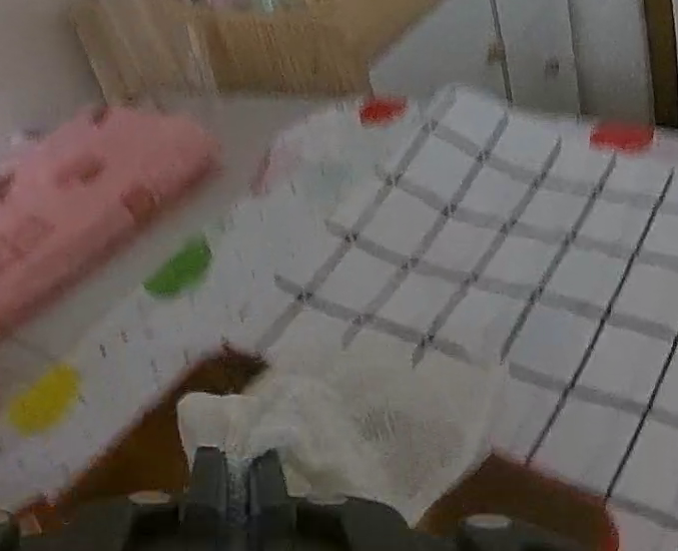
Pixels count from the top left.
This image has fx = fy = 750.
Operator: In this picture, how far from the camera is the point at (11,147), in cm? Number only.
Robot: 70.4
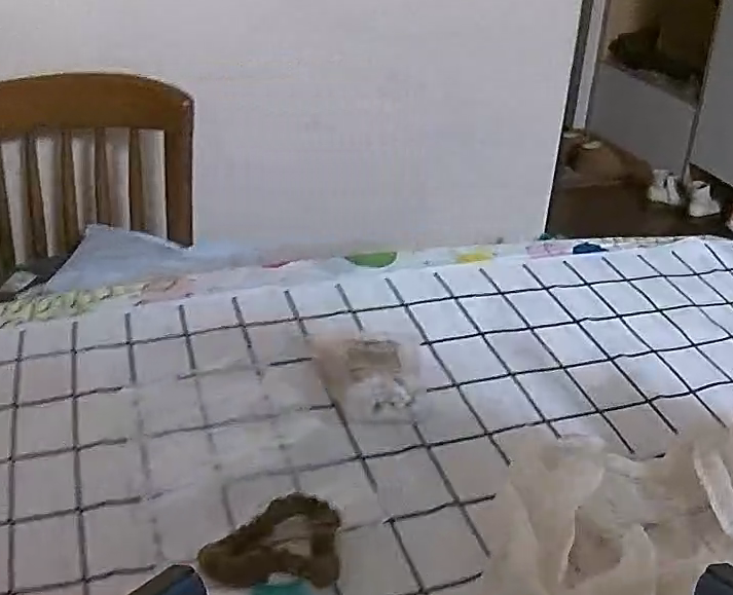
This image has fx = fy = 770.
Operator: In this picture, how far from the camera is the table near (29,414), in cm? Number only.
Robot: 42.2
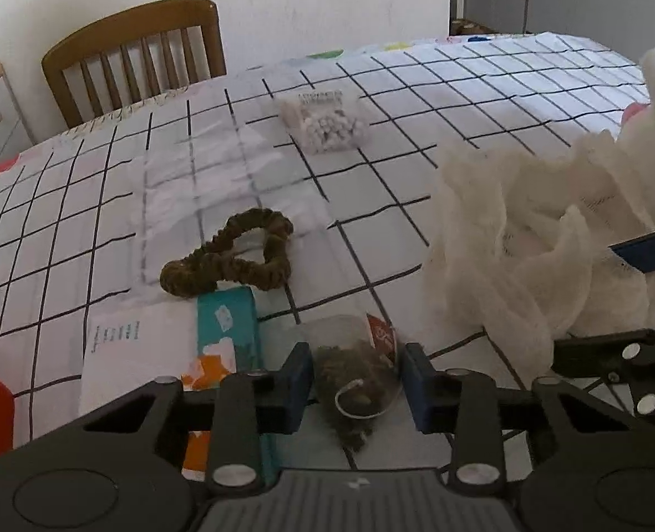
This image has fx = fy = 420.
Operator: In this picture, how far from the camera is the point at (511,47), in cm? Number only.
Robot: 40.2
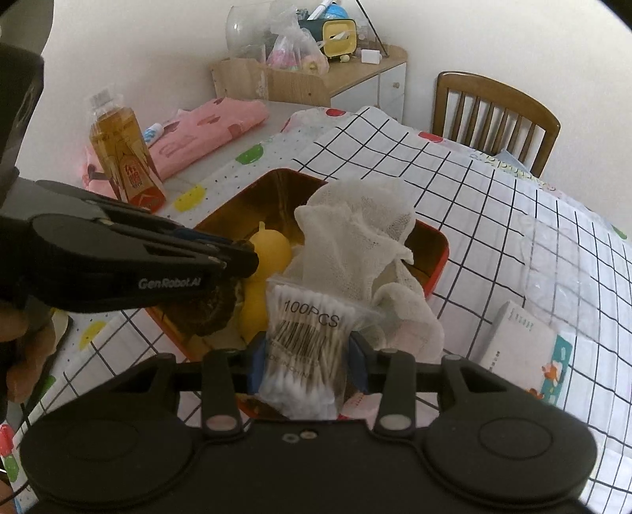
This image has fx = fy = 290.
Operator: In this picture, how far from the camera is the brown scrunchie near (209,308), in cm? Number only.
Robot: 19.5
